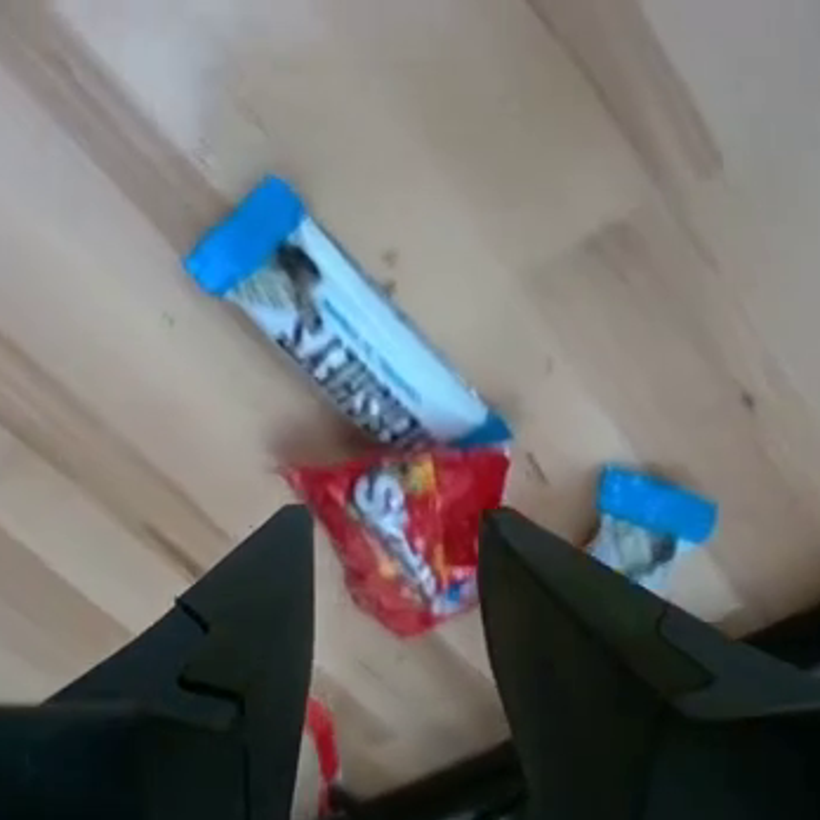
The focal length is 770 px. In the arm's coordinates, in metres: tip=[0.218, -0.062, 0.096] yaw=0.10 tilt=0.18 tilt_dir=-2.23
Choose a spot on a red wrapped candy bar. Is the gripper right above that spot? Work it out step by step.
Red wrapped candy bar: at (404, 540)
Going straight down, the gripper lands at: (434, 303)
Gap right in the picture ≈ -0.004 m
Gap up in the picture ≈ -0.063 m
Picture right, in the arm's axes = (cos(yaw), sin(yaw)) = (cos(0.10), sin(0.10)) = (0.995, 0.100)
Picture up, in the arm's axes = (-sin(yaw), cos(yaw)) = (-0.100, 0.995)
Move = gap right × picture right + gap up × picture up = -0.004 × (0.995, 0.100) + (-0.063) × (-0.100, 0.995) = (0.002, -0.063) m
Goal = tip + move = (0.218, -0.062) + (0.002, -0.063) = (0.220, -0.125) m
Distance to move = √(0.002² + (-0.063)²) = 0.063 m
Lined up (within 0.02 m)? 0.063 ≥ 0.02, so no
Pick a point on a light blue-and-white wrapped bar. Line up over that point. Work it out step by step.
Light blue-and-white wrapped bar: at (345, 342)
Going straight down, the gripper lands at: (434, 303)
Gap right in the picture ≈ -0.022 m
Gap up in the picture ≈ -0.008 m
Picture right, in the arm's axes = (cos(yaw), sin(yaw)) = (cos(0.10), sin(0.10)) = (0.995, 0.100)
Picture up, in the arm's axes = (-sin(yaw), cos(yaw)) = (-0.100, 0.995)
Move = gap right × picture right + gap up × picture up = -0.022 × (0.995, 0.100) + (-0.008) × (-0.100, 0.995) = (-0.021, -0.010) m
Goal = tip + move = (0.218, -0.062) + (-0.021, -0.010) = (0.197, -0.072) m
Distance to move = √((-0.021)² + (-0.010)²) = 0.023 m
Lined up before moving (within 0.02 m)? 0.023 ≥ 0.02, so no
